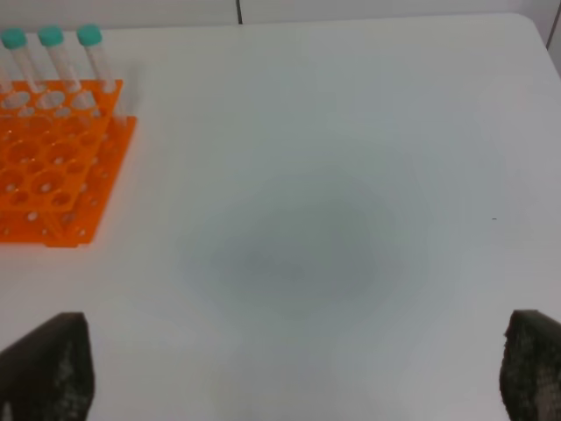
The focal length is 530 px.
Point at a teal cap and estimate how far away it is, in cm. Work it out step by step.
Location: (88, 34)
Edge pixels: (78, 38), (100, 31)
Size in the image = √((100 - 78)² + (38 - 31)²) = 23 px
Actual size ≈ 2.0 cm
Depth = focal length · actual size / size in the image = 530 · 2.0 / 23 = 46.1 cm
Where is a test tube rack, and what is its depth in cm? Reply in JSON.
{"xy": [63, 151], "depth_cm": 47.4}
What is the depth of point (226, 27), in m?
0.676
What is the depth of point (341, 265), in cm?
43.5
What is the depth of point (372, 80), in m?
0.593
